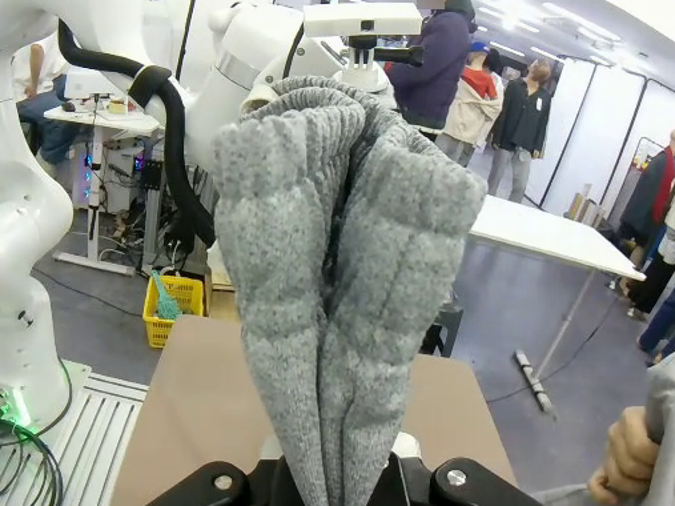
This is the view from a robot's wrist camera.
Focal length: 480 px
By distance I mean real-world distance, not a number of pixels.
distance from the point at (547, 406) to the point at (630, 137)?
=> 12.5 ft
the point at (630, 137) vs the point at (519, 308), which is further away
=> the point at (630, 137)
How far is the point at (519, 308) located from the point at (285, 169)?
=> 11.4 ft
